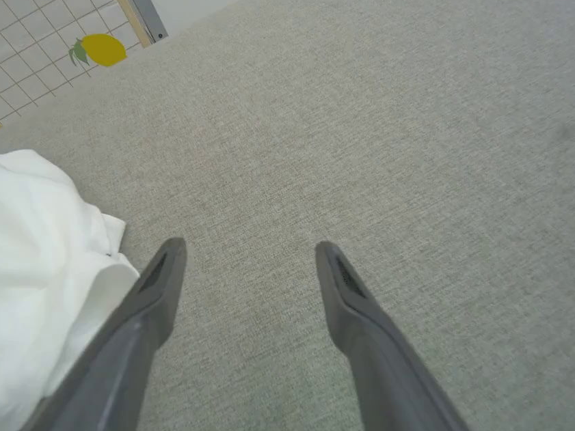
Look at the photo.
how far away is the point at 120,81 from the point at 509,296
Use millimeters.
Answer: 330 millimetres
Is the point at 185,16 located more distant from the camera compared to the point at 242,275?
Answer: yes
what depth is the point at 368,220 at
Use millimeters.
Answer: 175 millimetres
Along the camera's viewing axis, how much farther is the point at 120,81 than the point at 433,206 (millimeters)?
Answer: 125 millimetres
Let me know the depth of the point at 496,297. Use millimeters.
Answer: 149 millimetres
If you measured straight from the point at 496,297 to the point at 242,275 with a ruler, what would you get (millimeters)?
Answer: 108 millimetres
Can you tell how far the point at 509,296 is from the camera (millimeters)?
Answer: 149 millimetres
